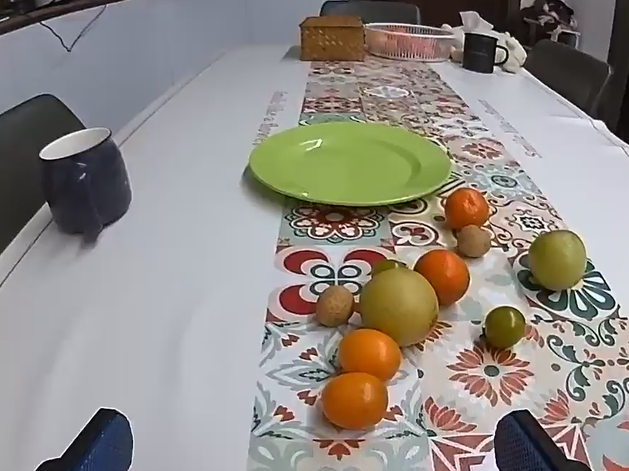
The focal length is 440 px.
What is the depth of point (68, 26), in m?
1.055
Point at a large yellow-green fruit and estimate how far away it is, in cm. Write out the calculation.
Location: (399, 300)
Edge pixels: (365, 285), (433, 322)
Span in the image = √((433 - 365)² + (322 - 285)²) = 77 px
Physical span ≈ 4.7 cm
Distance = focal length · physical span / span in the image = 440 · 4.7 / 77 = 26.9 cm
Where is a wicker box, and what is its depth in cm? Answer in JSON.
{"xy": [327, 36], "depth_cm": 94.8}
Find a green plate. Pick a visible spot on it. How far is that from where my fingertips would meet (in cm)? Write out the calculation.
Where the fingertips would meet: at (312, 403), depth ≈ 13.1 cm
Green plate: at (332, 162), depth ≈ 49.2 cm
Forward = object depth - fingertip depth = 49.2 - 13.1 = 36.1 cm
Right of the fingertips ≈ 2.2 cm
Down from the fingertips ≈ -18.0 cm
Total distance = √(forward² + right² + down²) = √(36.1² + 2.2² + (-18.0)²) = 40.4 cm
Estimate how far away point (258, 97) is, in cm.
73.5
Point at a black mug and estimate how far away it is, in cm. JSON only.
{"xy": [85, 171], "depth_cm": 35.9}
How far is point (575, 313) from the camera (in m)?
0.302
